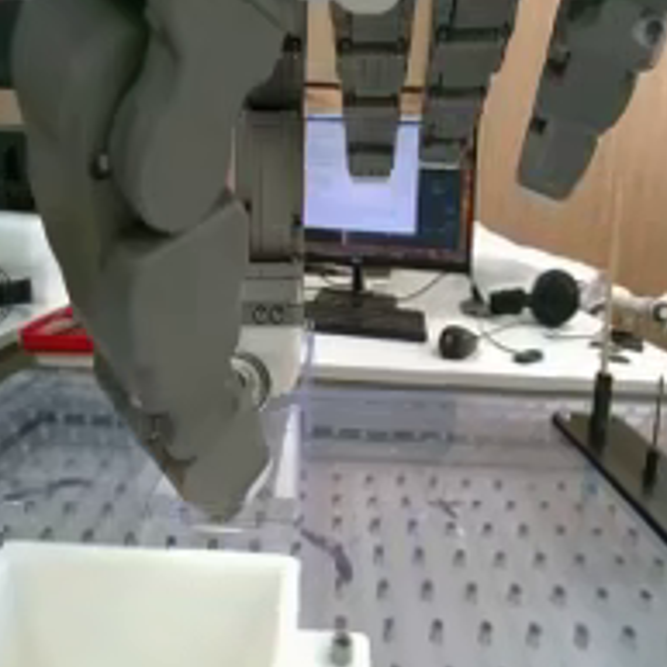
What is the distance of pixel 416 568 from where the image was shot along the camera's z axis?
270mm

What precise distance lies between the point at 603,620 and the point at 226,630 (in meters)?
0.194

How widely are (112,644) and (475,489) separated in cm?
25.3

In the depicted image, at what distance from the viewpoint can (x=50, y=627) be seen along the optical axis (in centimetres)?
17.4

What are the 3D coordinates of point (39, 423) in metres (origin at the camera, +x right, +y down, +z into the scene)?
(-0.247, 0.057, 0.399)

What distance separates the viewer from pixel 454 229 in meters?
1.085

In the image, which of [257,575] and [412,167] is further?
[412,167]

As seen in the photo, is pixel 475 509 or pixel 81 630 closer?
pixel 81 630

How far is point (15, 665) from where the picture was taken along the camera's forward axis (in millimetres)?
170

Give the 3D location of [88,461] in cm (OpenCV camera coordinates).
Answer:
(-18.1, 7.1, 35.1)

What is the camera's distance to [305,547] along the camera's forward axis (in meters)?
0.282

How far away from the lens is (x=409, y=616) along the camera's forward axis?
0.239 m

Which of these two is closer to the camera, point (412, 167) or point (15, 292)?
point (15, 292)

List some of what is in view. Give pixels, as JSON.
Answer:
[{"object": "bearing", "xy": [254, 378]}]

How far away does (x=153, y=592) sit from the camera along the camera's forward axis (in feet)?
0.569

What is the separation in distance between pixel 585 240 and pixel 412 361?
7.314 ft

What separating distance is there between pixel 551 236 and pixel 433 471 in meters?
2.513

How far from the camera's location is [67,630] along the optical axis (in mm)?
174
